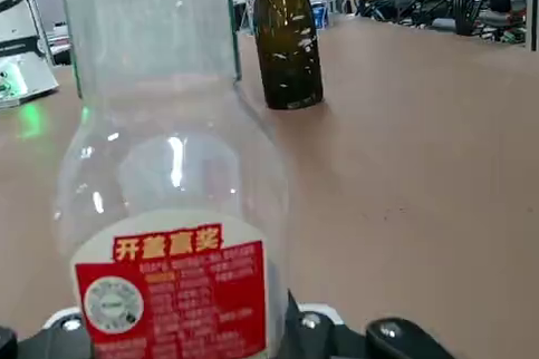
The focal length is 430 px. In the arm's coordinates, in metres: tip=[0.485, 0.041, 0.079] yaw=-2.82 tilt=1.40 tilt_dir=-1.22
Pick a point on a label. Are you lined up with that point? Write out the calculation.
Label: at (173, 296)
Spot straight below the gripper: below the picture
Gap right in the picture: about 0.004 m
Gap up in the picture: about -0.057 m (measured parallel to the ground, though from here the point appears above the landing spot)
Picture right, in the arm's axes = (cos(yaw), sin(yaw)) = (cos(-2.82), sin(-2.82)) = (-0.949, -0.316)
Picture up, in the arm's axes = (-sin(yaw), cos(yaw)) = (0.316, -0.949)
Move = gap right * picture right + gap up * picture up = 0.004 * (-0.949, -0.316) + (-0.057) * (0.316, -0.949) = (-0.022, 0.053) m
New position = tip + move = (0.485, 0.041) + (-0.022, 0.053) = (0.463, 0.094) m
Length of the move = sqrt((-0.022)^2 + 0.053^2) = 0.057 m
Lined up (within 0.02 m)? 0.057 >= 0.02, so no
